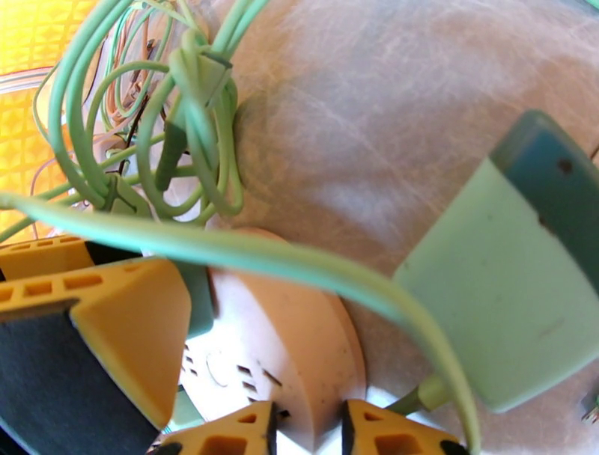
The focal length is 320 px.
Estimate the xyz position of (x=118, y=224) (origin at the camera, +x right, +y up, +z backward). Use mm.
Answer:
(-34, 3, -49)

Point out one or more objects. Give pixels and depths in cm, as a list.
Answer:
- white socket [284, 337]: 8.3 cm
- spare adapter [493, 291]: 4.3 cm

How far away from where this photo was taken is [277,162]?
0.106 m

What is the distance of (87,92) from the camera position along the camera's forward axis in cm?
31.4

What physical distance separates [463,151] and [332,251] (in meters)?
0.050

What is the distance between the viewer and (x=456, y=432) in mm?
78

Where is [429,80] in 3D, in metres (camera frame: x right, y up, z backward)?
(0.030, 0.041, -0.067)

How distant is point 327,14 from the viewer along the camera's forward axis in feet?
0.261

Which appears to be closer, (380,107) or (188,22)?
(380,107)

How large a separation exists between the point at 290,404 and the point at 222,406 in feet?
0.164

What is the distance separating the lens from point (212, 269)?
0.306 ft

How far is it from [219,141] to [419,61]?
79 millimetres

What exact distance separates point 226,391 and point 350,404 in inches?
2.14

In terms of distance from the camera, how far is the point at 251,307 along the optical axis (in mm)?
87

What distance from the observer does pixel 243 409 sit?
0.258 feet

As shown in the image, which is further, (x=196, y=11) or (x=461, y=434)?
(x=196, y=11)

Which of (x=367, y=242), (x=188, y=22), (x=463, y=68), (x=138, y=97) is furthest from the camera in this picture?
(x=138, y=97)

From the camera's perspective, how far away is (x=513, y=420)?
0.065 meters
